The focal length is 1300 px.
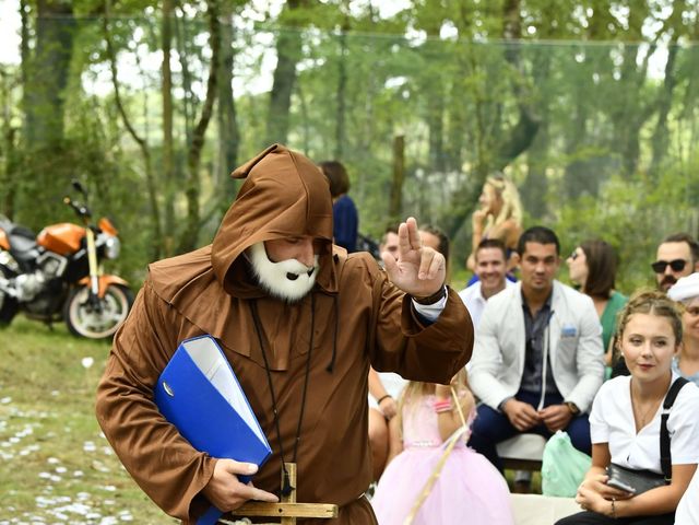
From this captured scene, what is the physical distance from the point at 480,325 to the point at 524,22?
15.6m

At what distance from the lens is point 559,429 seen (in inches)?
260

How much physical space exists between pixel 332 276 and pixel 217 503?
728mm

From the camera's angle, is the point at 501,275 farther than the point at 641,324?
Yes

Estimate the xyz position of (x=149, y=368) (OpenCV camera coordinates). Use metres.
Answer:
(-0.57, 0.30, 3.72)

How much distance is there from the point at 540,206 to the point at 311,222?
1007cm

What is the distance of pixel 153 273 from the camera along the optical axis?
3.77 meters

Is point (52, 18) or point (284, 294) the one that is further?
point (52, 18)

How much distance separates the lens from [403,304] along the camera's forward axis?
3592mm

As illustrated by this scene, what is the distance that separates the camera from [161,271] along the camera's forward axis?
3781mm

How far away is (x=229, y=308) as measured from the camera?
12.2 ft

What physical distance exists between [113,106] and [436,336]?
439 inches

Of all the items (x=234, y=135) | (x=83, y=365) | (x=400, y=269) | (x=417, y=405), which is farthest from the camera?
(x=234, y=135)

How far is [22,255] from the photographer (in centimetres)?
1217

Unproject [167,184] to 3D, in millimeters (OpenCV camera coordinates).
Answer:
(-1952, -838, 13930)

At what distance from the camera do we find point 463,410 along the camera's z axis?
6094mm

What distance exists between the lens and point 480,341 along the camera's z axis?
6.92 metres

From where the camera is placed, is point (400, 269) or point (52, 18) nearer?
point (400, 269)

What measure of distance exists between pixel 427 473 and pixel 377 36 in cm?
871

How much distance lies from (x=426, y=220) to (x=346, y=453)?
1025cm

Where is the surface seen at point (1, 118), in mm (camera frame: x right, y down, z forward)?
(-3811, -1574, 14219)

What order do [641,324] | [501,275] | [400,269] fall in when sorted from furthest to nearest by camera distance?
[501,275], [641,324], [400,269]

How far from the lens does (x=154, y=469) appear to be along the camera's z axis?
362 centimetres
